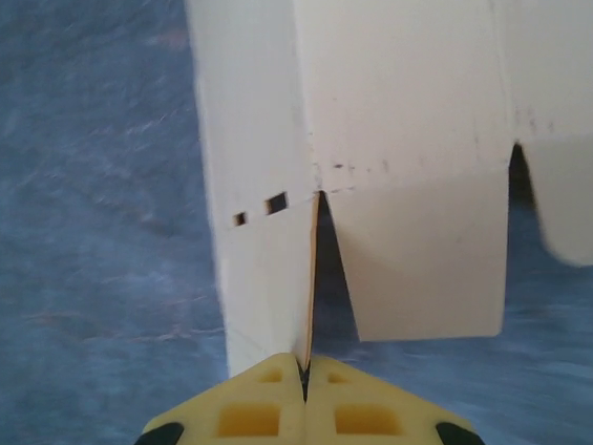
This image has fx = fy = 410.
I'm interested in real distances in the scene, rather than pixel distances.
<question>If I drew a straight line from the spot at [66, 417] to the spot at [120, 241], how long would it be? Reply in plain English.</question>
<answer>approx 132 millimetres</answer>
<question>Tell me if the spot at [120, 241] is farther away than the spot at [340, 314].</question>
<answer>Yes</answer>
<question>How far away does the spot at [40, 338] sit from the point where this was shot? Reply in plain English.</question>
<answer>Somewhere near 291 millimetres.</answer>
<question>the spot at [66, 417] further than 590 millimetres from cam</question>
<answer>No</answer>
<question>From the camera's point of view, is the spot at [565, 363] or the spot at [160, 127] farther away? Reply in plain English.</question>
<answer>The farther one is the spot at [160, 127].</answer>
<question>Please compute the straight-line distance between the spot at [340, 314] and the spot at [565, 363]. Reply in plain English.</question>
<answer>I get 86 millimetres.</answer>
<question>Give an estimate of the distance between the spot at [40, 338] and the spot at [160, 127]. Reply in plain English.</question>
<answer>Just about 180 millimetres.</answer>
